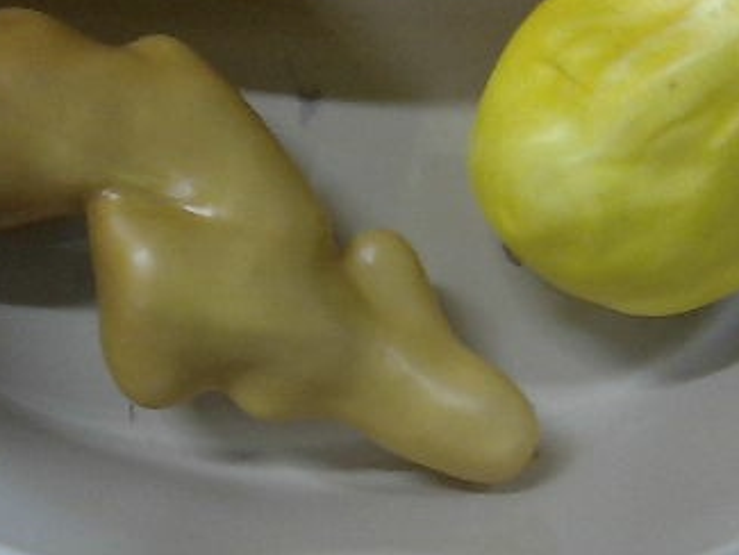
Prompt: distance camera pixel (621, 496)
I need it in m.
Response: 0.177

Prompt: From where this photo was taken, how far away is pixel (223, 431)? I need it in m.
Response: 0.192

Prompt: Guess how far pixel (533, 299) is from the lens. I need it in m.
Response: 0.211

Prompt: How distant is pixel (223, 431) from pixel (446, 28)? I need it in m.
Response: 0.089

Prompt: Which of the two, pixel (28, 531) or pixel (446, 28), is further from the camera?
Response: pixel (446, 28)

